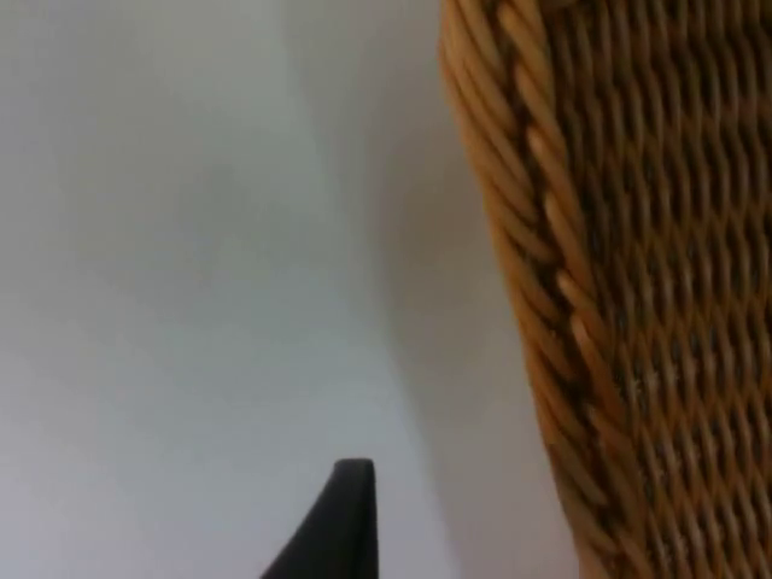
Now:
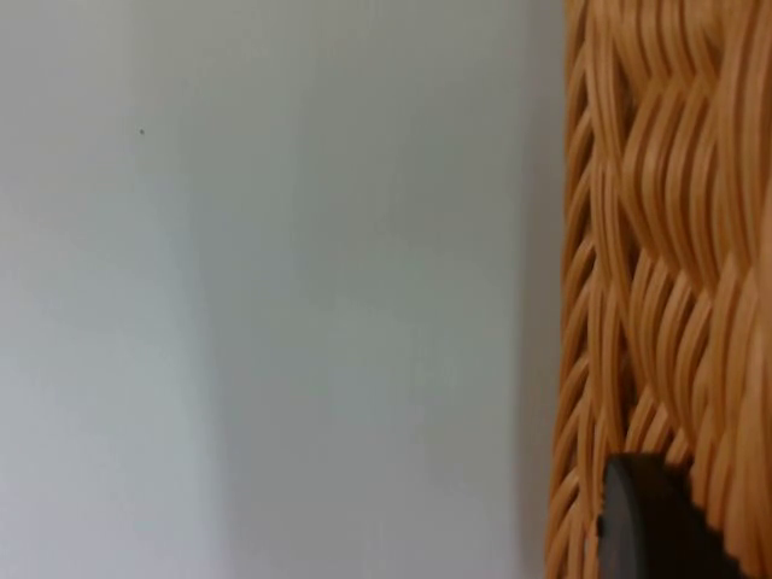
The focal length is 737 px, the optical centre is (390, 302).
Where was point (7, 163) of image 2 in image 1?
out of view
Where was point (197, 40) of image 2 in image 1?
out of view
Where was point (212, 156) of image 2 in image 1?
out of view
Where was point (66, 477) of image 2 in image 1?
out of view
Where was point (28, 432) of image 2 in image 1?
out of view
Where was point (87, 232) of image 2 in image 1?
out of view
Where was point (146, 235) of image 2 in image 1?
out of view
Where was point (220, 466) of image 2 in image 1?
out of view
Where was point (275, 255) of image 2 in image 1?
out of view
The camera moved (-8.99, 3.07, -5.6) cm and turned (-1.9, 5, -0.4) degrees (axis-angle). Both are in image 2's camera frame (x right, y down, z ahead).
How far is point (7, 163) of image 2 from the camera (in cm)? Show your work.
Match in image 1: out of view, so can't triangulate
Depth ~ 19.0 cm
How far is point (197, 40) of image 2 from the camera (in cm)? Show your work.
Match in image 1: out of view, so can't triangulate
Depth ~ 19.8 cm
